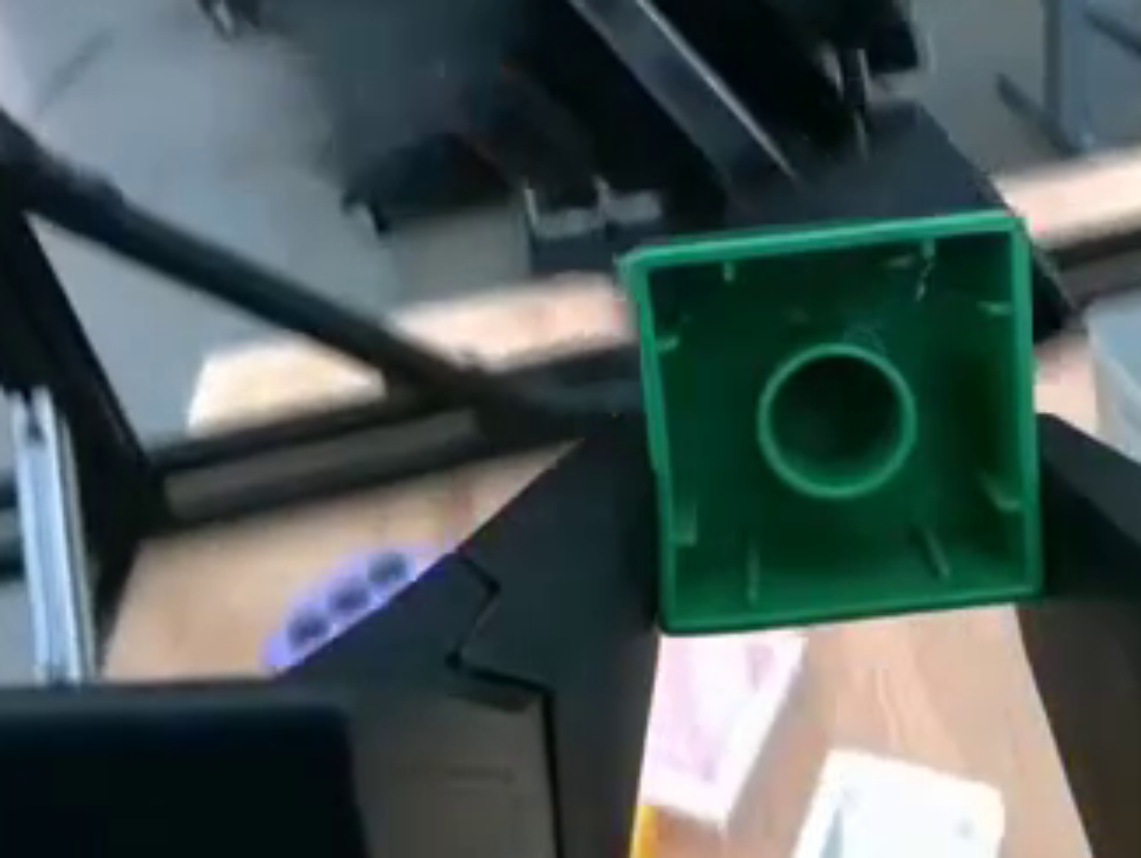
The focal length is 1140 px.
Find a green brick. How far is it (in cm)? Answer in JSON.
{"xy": [827, 464], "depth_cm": 9.9}
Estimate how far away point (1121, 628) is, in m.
0.079
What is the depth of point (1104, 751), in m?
0.082
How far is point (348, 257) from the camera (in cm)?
256.6
